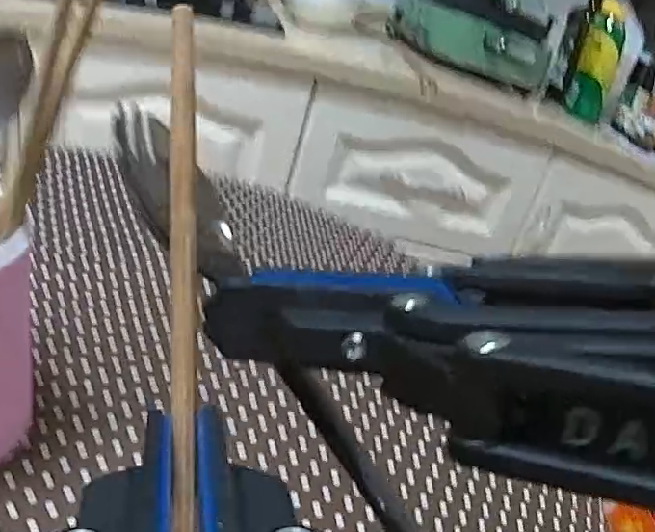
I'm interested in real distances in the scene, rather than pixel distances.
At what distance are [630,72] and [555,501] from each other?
94.0 cm

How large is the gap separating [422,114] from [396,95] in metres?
0.044

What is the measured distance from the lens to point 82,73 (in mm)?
671

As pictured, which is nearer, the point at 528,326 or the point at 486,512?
the point at 528,326

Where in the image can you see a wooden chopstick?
[184, 213]

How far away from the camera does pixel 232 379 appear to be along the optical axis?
29.5cm

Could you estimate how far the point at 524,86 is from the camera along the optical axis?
0.900 metres

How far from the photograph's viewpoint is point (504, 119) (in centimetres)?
79.2

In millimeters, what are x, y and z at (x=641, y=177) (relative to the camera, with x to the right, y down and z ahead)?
(527, -142, 877)

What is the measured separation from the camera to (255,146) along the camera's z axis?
763 millimetres

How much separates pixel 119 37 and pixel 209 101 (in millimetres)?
140

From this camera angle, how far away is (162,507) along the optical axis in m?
0.091

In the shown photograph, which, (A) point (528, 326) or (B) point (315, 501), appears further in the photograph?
(B) point (315, 501)

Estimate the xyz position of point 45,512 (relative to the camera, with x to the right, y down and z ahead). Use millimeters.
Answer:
(-105, 97, 196)

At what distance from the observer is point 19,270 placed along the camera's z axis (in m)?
0.175

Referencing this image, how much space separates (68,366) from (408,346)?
19.4 cm

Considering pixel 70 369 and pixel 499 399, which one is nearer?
pixel 499 399

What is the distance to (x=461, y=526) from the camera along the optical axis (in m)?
0.264
